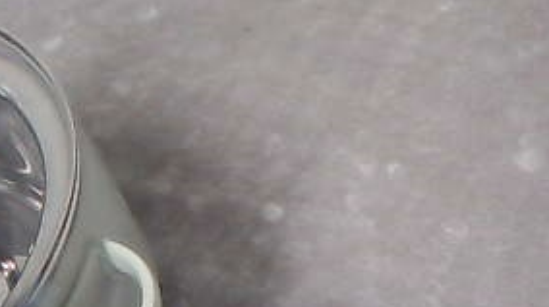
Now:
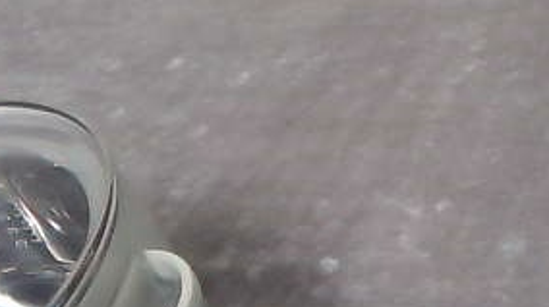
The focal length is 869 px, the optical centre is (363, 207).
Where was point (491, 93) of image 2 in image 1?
[460, 46]
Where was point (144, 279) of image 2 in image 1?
[102, 267]
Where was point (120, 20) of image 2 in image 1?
out of view
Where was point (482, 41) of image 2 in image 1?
out of view
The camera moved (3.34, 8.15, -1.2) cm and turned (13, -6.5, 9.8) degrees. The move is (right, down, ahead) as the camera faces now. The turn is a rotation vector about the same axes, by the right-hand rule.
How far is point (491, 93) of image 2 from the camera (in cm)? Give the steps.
In image 1: (460, 46)
Lens distortion: small
With the camera's turn undone = (460, 46) rotated by (-13, 6.5, -9.8) degrees = (547, 221)
Shift in y = 221 − 93 = 128 px
Pixels from centre = 221 − 207 = 14 px
Depth = (focal length × move down − pixels from centre × move ahead) ÷ shift = (869 × 8.15 − 14 × (-1.2)) ÷ 128 = (7082.35 − (-16.8)) ÷ 128 = 7099.15 ÷ 128 = 55.5 cm
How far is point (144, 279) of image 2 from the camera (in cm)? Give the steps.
In image 1: (102, 267)
Lens distortion: small
With the camera's turn undone = (102, 267) rotated by (-13, 6.5, -9.8) degrees = (228, 504)
Shift in y = 504 − 279 = 225 px
Pixels from centre = 504 − 207 = 297 px
Depth = (focal length × move down − pixels from centre × move ahead) ÷ shift = (869 × 8.15 − 297 × (-1.2)) ÷ 225 = (7082.35 − (-356.4)) ÷ 225 = 7438.75 ÷ 225 = 33.1 cm
